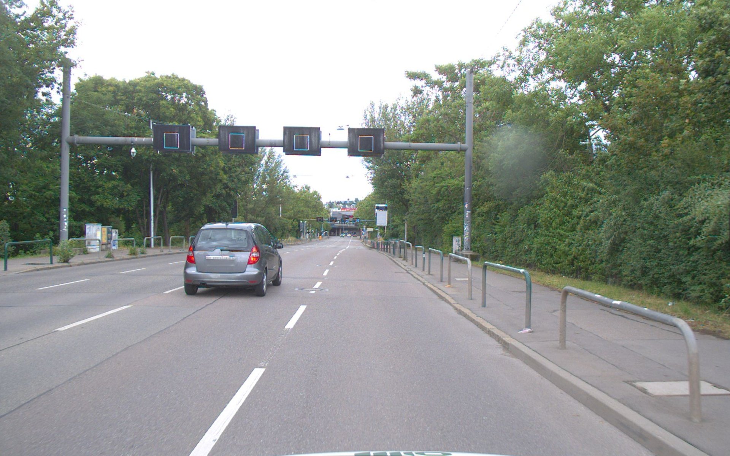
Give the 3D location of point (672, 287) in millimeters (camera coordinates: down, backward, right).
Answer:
(1249, -12698, 6239)

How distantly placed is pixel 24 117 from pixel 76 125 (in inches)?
147

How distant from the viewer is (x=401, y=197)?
73.8m

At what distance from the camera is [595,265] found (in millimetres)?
17336

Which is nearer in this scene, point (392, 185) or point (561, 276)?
point (561, 276)

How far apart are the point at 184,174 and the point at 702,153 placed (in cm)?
3699

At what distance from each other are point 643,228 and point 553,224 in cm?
677

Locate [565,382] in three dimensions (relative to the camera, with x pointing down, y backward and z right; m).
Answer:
(1.51, -6.16, 1.95)

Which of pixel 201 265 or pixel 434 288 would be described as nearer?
pixel 201 265

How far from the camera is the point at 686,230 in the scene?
1195cm

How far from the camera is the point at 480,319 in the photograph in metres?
10.6

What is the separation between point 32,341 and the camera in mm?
8010

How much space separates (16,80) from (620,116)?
2389cm

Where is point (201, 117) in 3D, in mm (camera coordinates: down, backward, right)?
(-7265, -44002, -12133)

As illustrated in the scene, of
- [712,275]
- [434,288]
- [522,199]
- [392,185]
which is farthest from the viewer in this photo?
[392,185]

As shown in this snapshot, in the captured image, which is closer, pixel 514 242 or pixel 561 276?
pixel 561 276

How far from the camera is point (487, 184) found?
104 feet

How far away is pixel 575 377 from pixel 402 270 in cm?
1815

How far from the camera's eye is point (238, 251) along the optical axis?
12.5m

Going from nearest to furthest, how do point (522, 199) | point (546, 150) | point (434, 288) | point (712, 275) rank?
point (712, 275) < point (434, 288) < point (522, 199) < point (546, 150)

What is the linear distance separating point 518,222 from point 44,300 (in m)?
18.3

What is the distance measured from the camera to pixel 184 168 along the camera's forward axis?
144 ft

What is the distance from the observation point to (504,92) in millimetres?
23862
